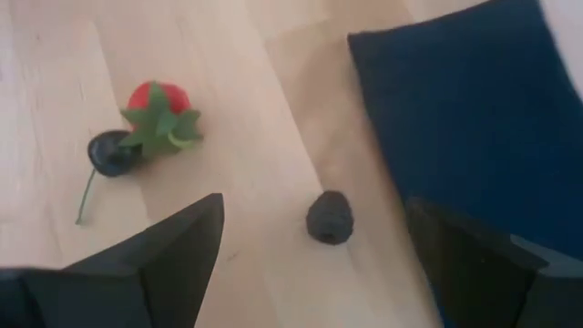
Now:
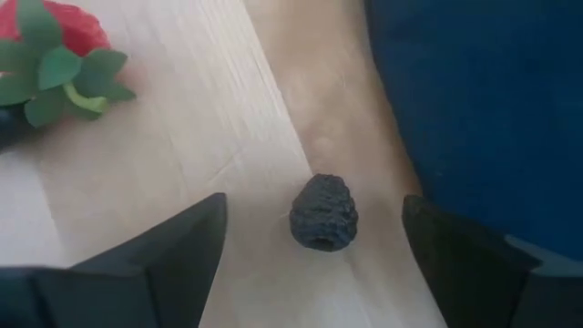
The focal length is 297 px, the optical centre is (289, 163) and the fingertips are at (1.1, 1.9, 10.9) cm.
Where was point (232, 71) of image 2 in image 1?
[267, 119]
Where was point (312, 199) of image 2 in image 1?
[322, 206]
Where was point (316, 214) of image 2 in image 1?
[324, 216]
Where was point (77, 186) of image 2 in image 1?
[165, 198]
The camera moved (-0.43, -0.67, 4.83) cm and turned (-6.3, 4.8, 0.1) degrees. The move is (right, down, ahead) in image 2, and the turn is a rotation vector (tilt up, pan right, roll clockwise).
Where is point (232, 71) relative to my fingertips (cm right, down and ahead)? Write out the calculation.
Match in image 1: (267, 119)
Lens distortion: small, but the shift is too small to rely on once the turn is undone
Depth by eye ~ 11.7 cm
Right of the camera = (x - centre x) * depth / focal length = (232 - 289) * 11.7 / 297 = -2.2 cm
Down from the camera = (y - centre y) * depth / focal length = (71 - 163) * 11.7 / 297 = -3.6 cm
From the fingertips = (right, down, depth) - fingertips = (-2.2, -3.6, 11.7) - (1.1, 1.9, 10.9) = (-3.3, -5.5, 0.8) cm
Would closing now pinch that exact spot? no
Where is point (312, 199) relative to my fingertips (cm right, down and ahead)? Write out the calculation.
Match in image 1: (322, 206)
Lens distortion: small
With the camera's turn undone = (322, 206) rotated by (6.3, -4.8, -0.1) degrees = (297, 173)
Shift in y = 173 - 199 = -26 px
Pixels from centre = 173 - 163 = 10 px
Depth = (focal length * move down - pixels from centre * move ahead) / shift = (297 * (-0.67) - 10 * 4.83) / (-26) = (-198.99 - 48.3) / (-26) = -247.29 / (-26) = 9.5 cm
Right of the camera = (x - centre x) * depth / focal length = (312 - 289) * 9.5 / 297 = 0.7 cm
Down from the camera = (y - centre y) * depth / focal length = (199 - 163) * 9.5 / 297 = 1.2 cm
From the fingertips = (right, down, depth) - fingertips = (0.7, 1.2, 9.5) - (1.1, 1.9, 10.9) = (-0.4, -0.7, -1.4) cm
Would closing now pinch that exact spot? maybe
